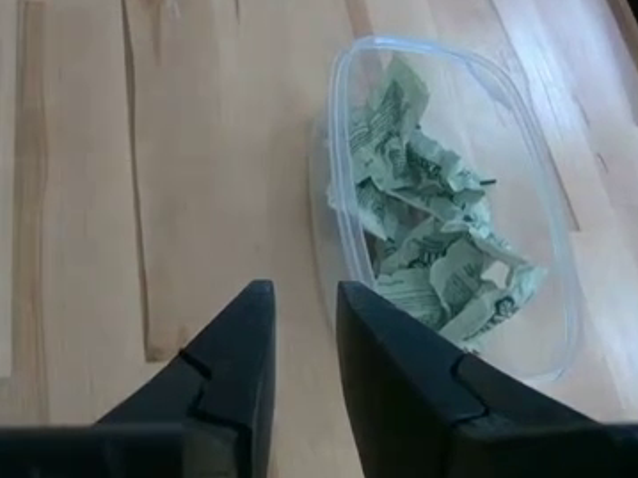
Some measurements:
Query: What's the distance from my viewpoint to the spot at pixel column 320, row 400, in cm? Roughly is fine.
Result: 22 cm.
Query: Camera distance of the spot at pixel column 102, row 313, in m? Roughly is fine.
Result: 0.20 m.
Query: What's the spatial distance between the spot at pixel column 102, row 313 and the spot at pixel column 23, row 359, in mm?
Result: 29 mm.
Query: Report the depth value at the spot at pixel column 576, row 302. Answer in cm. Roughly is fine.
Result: 30 cm.
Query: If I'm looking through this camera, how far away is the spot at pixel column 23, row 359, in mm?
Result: 184 mm.
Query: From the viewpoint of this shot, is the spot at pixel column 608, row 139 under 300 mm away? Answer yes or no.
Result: No.
